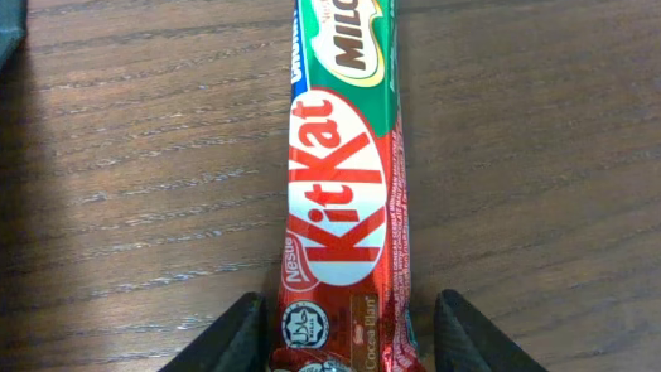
Please give distance of point (242, 183) from point (78, 131).
[A] 47 mm
[B] 21 mm
[C] 32 mm
Answer: A
Please give distance of point (150, 155) from point (564, 296).
[A] 54 mm
[B] 26 mm
[C] 110 mm
Answer: C
Please give distance of point (92, 24) from point (380, 264).
[A] 62 mm
[B] 104 mm
Answer: B
Pick the nearer of point (380, 264) and point (242, 183).
[A] point (242, 183)
[B] point (380, 264)
Answer: B
Depth to point (78, 131), please.
[A] 255 mm
[B] 111 mm
[C] 168 mm
Answer: B
